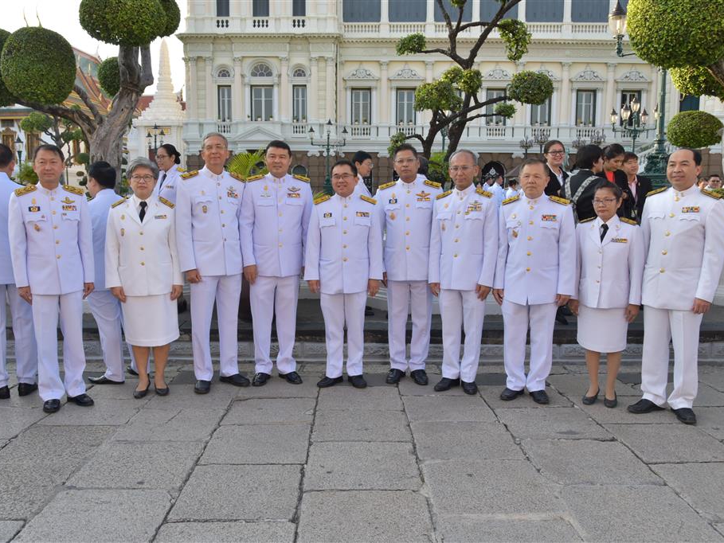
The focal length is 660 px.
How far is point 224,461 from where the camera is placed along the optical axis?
3390 mm

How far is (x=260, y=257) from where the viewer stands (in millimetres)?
4880

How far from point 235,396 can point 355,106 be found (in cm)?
2787

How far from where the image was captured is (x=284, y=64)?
29.7 metres

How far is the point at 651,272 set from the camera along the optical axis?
4.21 m

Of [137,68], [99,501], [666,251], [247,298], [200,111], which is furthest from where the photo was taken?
[200,111]

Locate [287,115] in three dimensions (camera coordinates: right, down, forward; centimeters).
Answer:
(-342, -715, 2997)

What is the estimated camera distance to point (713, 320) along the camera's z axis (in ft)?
21.2

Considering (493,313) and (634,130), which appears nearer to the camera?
(493,313)

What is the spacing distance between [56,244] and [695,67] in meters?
8.95

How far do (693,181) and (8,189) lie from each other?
4.50 m

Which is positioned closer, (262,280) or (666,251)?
(666,251)

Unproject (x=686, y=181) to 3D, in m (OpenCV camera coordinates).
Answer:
(2.00, -0.55, 4.09)

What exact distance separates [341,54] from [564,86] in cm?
1041

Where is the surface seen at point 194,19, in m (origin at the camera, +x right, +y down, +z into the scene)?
(-7.51, -11.32, 29.37)

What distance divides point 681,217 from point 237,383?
10.5ft

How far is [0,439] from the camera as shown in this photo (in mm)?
3712

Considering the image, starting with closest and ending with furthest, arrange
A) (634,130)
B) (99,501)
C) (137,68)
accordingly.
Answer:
(99,501) < (137,68) < (634,130)

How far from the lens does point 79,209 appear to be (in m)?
4.38

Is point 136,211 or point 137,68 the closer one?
point 136,211

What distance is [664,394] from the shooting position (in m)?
4.28

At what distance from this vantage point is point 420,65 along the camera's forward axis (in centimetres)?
3080

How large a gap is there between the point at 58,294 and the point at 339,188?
203 cm
